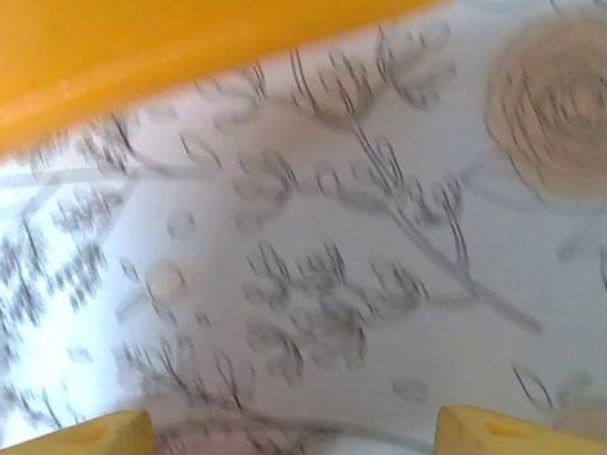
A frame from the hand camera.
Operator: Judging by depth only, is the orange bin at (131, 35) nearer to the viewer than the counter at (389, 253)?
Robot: Yes
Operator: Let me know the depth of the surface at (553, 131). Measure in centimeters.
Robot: The camera is 10.3 cm from the surface at (553, 131).
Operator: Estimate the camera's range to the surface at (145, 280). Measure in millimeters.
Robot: Close to 115 mm.
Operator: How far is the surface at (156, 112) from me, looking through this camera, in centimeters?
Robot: Its depth is about 11.6 cm.
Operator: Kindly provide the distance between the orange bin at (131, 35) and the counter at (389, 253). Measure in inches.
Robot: Just about 2.5 in.
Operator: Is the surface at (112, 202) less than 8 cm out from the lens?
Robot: No
